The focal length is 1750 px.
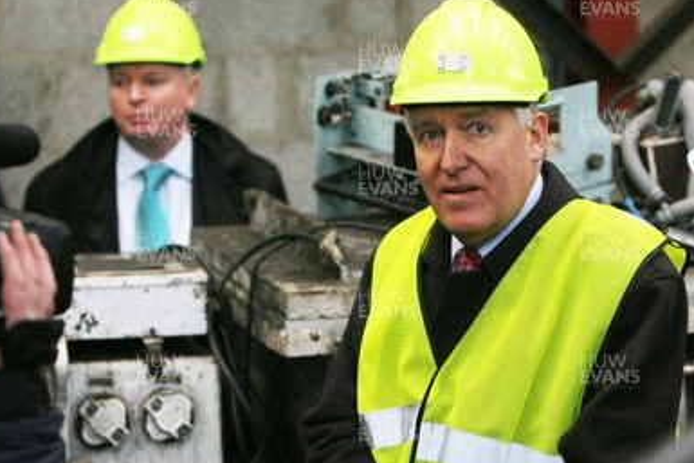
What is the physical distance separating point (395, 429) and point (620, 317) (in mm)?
521

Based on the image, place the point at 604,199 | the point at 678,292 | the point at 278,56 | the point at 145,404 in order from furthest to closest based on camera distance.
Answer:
the point at 278,56
the point at 604,199
the point at 145,404
the point at 678,292

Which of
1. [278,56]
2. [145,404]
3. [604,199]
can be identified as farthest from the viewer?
[278,56]

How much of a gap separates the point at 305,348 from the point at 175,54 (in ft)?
6.61

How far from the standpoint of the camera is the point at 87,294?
4415 millimetres

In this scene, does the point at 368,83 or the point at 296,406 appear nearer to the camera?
the point at 296,406

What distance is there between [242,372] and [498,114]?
1.49m

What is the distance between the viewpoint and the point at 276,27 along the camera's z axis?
8.03m

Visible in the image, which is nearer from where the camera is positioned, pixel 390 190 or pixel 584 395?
pixel 584 395

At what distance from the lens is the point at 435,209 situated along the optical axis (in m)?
3.60

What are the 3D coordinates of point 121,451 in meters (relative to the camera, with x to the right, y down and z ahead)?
(-0.56, 0.54, 4.35)

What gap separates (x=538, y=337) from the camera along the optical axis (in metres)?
3.36

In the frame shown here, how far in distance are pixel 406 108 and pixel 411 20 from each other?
462 centimetres

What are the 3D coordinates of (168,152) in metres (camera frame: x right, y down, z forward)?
(-0.60, -0.27, 5.91)

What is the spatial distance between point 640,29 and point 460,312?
5.26 m

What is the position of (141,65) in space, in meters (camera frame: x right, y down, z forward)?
(-0.69, -0.56, 5.97)

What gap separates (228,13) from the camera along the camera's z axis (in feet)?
26.1

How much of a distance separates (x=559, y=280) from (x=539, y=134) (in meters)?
0.39

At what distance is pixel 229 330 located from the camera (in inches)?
190

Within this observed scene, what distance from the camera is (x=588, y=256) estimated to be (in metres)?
3.41

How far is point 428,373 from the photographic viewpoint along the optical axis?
11.4ft

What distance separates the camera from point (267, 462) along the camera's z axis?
15.3 feet

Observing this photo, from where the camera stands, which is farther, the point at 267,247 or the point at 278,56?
the point at 278,56
